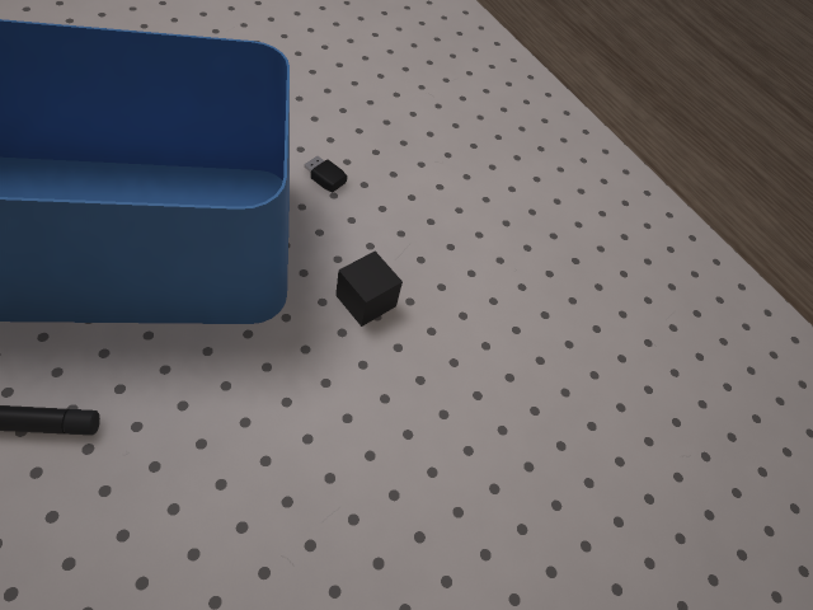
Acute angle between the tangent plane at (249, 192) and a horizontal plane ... 0 degrees
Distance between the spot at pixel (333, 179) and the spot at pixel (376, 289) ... 0.112m
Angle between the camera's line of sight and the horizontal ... 56 degrees
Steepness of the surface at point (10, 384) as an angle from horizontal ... 0 degrees
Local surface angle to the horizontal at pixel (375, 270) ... 0 degrees
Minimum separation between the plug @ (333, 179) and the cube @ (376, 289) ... 0.077m
